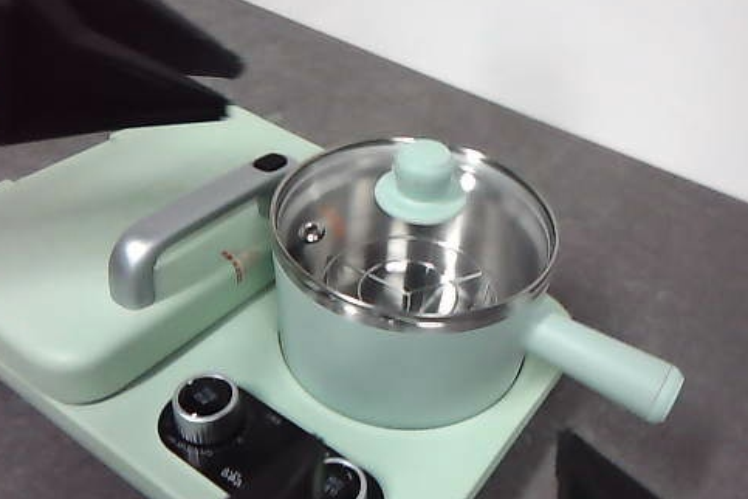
**For a narrow frame that holds only half the photo, right or left, which half should go in so the knob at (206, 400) is included?
(A) left
(B) right**
(A) left

**Trimming the image from the top edge downward, which of the knob or the lid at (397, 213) stays visible longer?
(A) the knob
(B) the lid**
(A) the knob

**Suppose a gust pushed the lid rightward in the camera's view. Would that bring it nearer to the knob side to side?
(A) no
(B) yes**
(A) no

